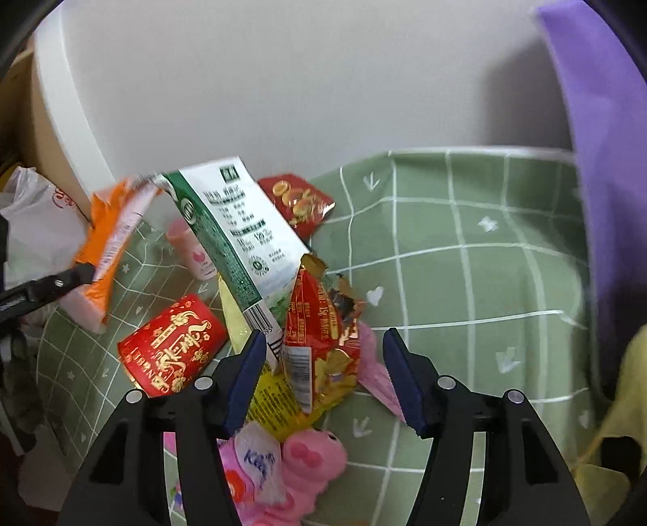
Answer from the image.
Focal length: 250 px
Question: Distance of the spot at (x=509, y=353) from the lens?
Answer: 0.102 meters or so.

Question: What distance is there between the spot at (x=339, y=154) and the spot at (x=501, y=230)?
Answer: Approximately 0.141 meters.

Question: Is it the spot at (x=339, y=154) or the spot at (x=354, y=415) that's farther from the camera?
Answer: The spot at (x=339, y=154) is the farther one.

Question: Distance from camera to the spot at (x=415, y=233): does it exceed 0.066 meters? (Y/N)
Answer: Y

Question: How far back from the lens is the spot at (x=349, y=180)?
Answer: 0.197 meters or so.

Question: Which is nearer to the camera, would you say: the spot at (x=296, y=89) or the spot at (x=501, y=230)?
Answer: The closer one is the spot at (x=501, y=230).

